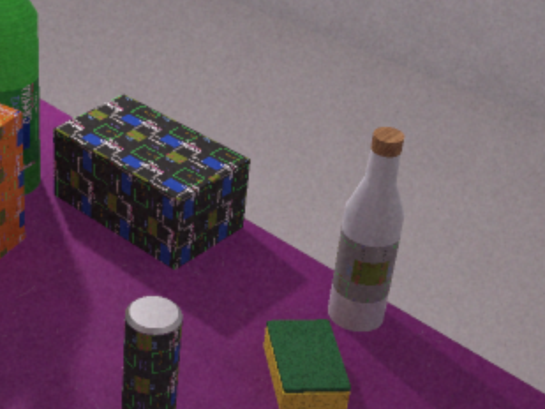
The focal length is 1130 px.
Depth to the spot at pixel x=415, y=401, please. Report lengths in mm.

1181

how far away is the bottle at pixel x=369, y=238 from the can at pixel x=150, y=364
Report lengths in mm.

276

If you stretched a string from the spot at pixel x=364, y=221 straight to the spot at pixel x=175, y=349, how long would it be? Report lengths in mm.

251

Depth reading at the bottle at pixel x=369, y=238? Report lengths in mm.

1186

